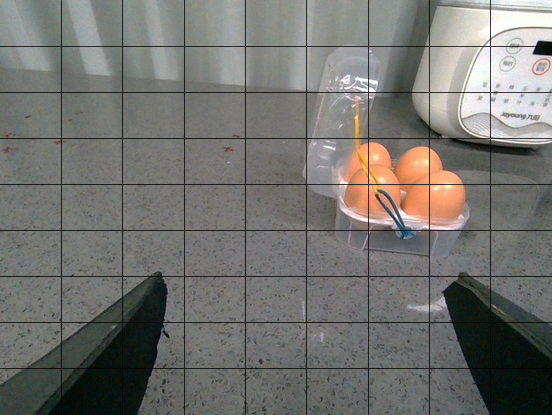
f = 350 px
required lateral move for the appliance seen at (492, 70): right
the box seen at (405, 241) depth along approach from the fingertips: 137 mm
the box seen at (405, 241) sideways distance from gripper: right by 90 mm
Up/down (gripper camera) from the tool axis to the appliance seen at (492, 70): up
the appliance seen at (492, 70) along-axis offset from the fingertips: 361 mm
